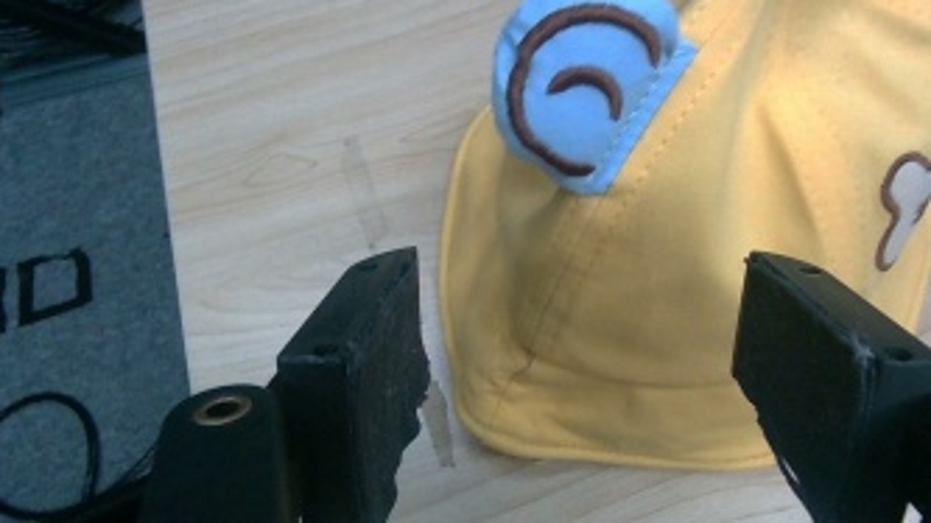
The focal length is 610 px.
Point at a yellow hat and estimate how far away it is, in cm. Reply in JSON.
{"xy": [725, 118], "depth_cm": 13.7}
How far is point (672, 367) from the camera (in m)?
0.167
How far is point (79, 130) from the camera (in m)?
1.058
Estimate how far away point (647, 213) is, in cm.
14.1
